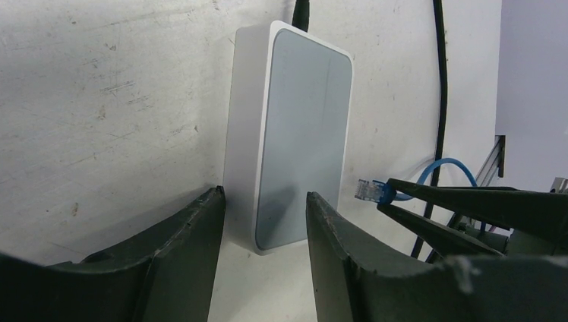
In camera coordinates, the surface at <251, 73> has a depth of 14.1 cm.
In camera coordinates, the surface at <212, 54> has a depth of 14.1 cm.
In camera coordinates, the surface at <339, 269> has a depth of 7.1 cm.
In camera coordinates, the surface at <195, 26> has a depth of 13.3 cm.
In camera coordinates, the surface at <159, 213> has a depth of 13.1 cm.
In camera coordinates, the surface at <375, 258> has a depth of 7.4 cm.
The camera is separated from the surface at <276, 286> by 19.4 cm.
